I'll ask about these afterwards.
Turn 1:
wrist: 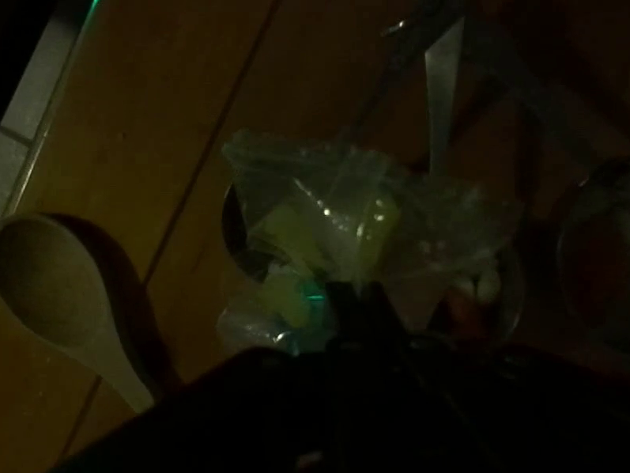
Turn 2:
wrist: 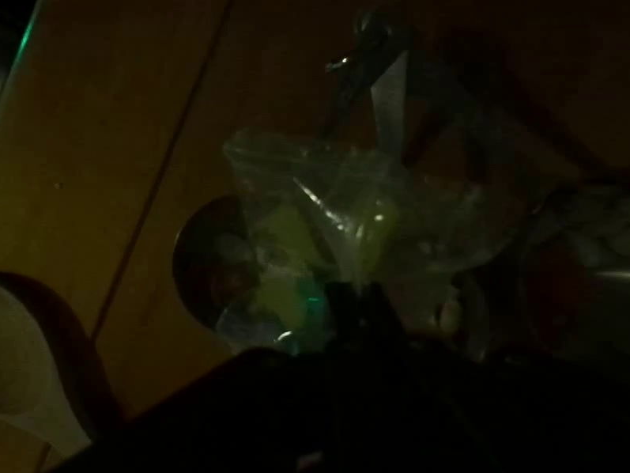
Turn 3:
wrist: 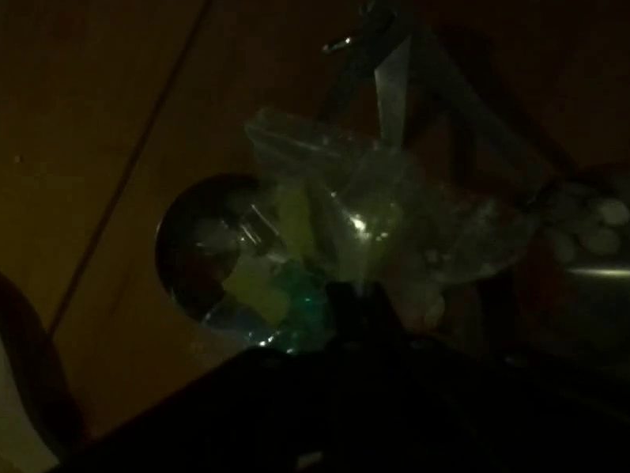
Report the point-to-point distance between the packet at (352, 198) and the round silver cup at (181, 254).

8.4 centimetres.

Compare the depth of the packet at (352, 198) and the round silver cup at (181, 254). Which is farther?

The round silver cup.

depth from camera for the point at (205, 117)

24.8 centimetres.

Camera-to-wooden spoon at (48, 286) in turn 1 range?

28.8 centimetres.

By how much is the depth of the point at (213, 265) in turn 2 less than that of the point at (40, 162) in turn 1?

3.9 centimetres.

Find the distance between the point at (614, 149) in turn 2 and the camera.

27.4 centimetres.

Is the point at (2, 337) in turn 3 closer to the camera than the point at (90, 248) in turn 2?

Yes.

